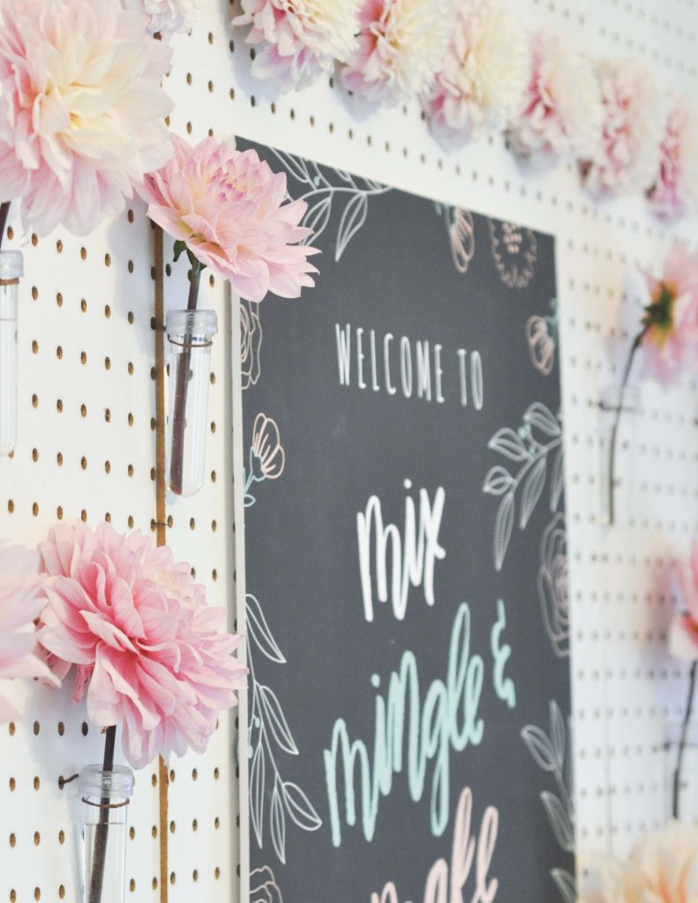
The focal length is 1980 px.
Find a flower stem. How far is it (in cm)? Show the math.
Location: (183, 391)
Opposite edges: (174, 491), (195, 260)
Span in the image = sqrt((195 - 174)**2 + (491 - 260)**2) = 232 px
Real span ~ 11.0 cm
Depth = focal length * real span / span in the image = 1980 * 11.0 / 232 = 93.9 cm
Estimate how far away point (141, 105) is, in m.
0.825
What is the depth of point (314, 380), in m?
1.027
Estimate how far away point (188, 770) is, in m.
0.956
